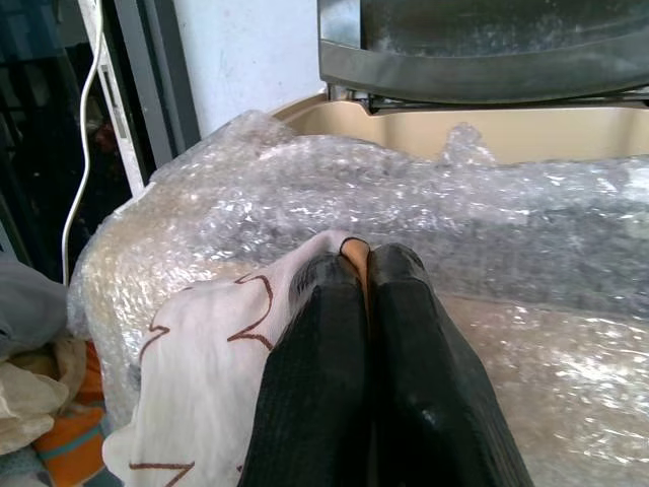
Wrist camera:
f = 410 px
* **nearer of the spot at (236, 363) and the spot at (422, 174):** The spot at (236, 363)
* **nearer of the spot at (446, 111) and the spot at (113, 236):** The spot at (113, 236)
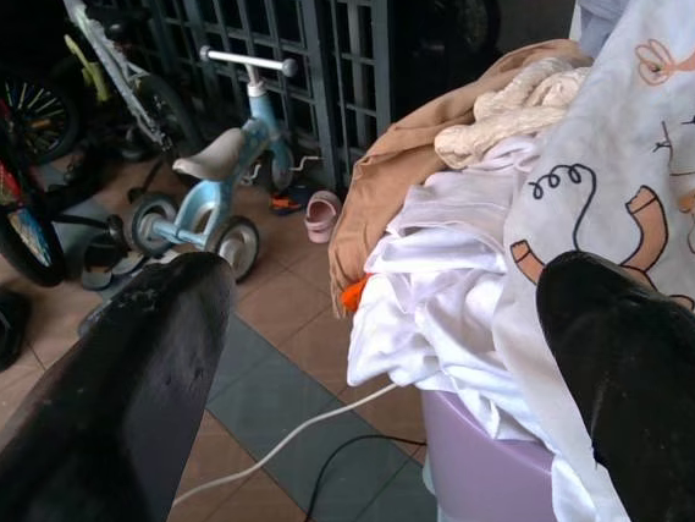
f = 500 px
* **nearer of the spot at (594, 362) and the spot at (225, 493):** The spot at (594, 362)
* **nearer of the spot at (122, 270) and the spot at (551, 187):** The spot at (551, 187)
